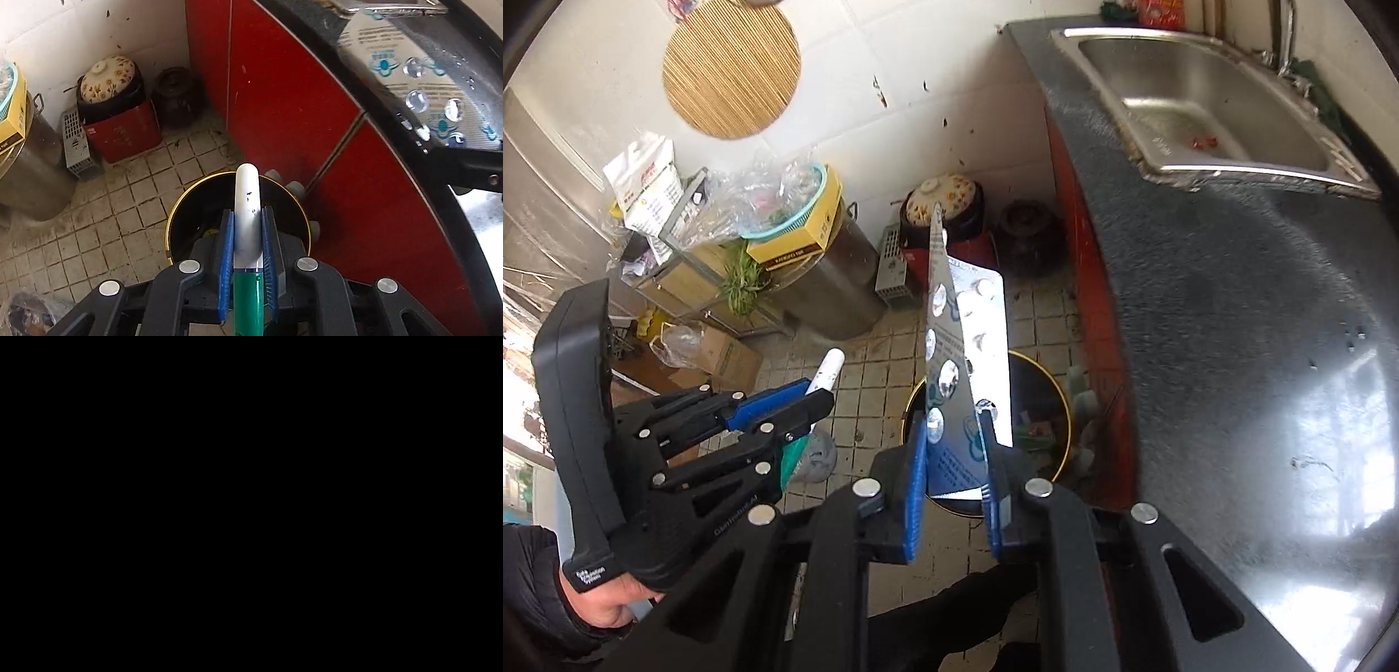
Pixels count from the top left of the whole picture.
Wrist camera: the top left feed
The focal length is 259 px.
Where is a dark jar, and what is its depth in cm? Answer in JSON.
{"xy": [176, 94], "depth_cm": 93.2}
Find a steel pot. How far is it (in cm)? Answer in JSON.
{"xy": [33, 170], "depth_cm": 66.1}
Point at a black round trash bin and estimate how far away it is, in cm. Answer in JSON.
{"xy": [184, 216], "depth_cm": 46.7}
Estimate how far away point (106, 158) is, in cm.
94.6
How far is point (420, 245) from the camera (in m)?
0.27
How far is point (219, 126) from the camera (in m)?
1.11
